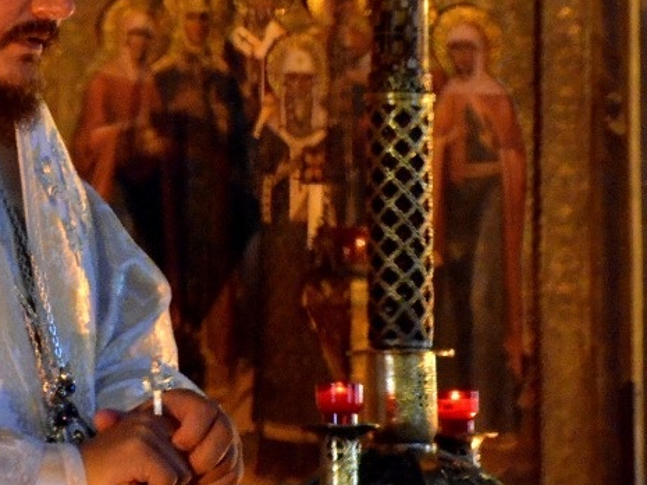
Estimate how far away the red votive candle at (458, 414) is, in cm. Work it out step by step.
Endpoints: (458, 388), (458, 439)
True size ≈ 10.4 cm
Size in pixels = 439 - 388 = 51 px
Focal length ≈ 2910 px
Depth = focal length · true size / size in pixels = 2910 · 10.4 / 51 = 593.4 cm
